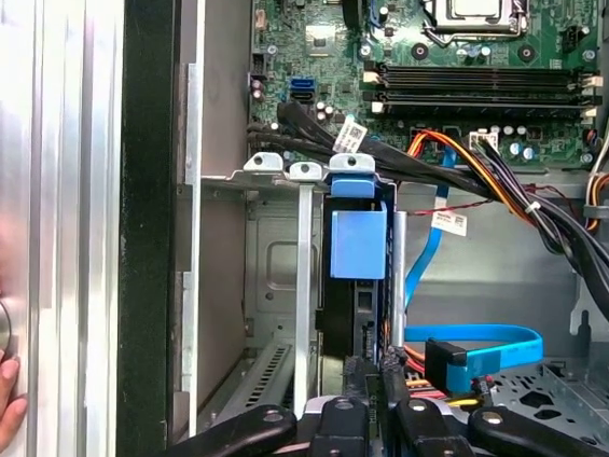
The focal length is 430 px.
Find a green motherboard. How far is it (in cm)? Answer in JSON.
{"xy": [303, 37], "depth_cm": 30.3}
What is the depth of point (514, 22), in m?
0.297
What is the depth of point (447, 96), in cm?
28.8
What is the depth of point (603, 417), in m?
0.233
